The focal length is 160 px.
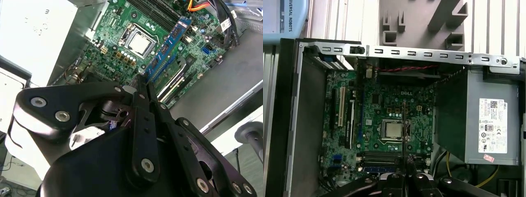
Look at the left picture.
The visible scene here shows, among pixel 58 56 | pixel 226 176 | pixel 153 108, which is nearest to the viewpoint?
pixel 226 176

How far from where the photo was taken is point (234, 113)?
0.735 feet

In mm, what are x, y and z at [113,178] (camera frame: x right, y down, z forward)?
(-7, 31, 62)

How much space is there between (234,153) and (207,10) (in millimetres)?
430

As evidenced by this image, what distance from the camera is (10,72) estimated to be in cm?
22.2

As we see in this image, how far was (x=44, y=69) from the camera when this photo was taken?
0.741 ft

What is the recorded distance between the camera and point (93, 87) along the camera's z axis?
0.104 metres

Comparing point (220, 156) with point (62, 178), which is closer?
point (62, 178)

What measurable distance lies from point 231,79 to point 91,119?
27.2 cm

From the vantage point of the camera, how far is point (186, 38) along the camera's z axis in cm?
30.9

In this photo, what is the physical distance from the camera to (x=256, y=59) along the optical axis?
0.851 feet

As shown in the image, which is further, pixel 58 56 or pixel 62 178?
pixel 58 56

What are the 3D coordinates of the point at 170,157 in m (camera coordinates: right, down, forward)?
(0.021, 0.032, 0.086)

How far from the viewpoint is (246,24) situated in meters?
0.293

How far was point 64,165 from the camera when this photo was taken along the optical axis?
0.190ft

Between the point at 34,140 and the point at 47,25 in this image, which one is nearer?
the point at 34,140

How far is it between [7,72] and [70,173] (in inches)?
9.09

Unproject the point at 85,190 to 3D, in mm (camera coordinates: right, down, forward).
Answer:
(-15, 31, 54)

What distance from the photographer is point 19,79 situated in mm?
226

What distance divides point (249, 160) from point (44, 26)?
7.975 ft

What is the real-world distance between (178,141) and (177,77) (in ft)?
0.729

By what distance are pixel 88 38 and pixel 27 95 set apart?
0.297 m

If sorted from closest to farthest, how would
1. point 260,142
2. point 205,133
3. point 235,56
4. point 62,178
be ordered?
point 62,178, point 205,133, point 235,56, point 260,142
